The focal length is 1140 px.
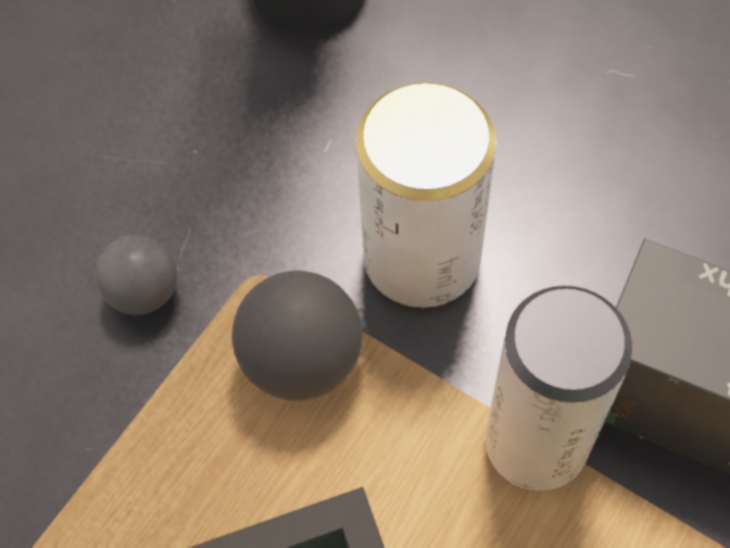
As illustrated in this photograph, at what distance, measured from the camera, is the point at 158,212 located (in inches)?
25.96

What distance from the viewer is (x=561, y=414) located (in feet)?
1.56

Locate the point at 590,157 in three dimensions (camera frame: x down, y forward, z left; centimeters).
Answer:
(-6.9, 66.8, -13.3)

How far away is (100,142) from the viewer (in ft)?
2.24

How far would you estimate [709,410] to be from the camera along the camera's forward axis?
52.6cm

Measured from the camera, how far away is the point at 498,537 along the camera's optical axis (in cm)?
56.7

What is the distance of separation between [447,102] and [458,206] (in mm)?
50

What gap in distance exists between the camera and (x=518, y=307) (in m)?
0.48

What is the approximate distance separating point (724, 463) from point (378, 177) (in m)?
0.23

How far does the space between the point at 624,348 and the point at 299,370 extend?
0.540 ft

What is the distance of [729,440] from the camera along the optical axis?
544mm

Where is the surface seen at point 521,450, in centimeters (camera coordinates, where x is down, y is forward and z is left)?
(8.2, 52.8, -7.3)

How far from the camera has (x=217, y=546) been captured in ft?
1.14

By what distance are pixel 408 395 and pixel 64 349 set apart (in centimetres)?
18.8

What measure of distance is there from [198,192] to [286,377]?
0.16 metres

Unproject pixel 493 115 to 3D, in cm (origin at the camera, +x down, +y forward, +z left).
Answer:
(-9.5, 68.3, -7.7)

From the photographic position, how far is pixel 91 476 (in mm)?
588

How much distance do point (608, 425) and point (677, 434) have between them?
40 millimetres
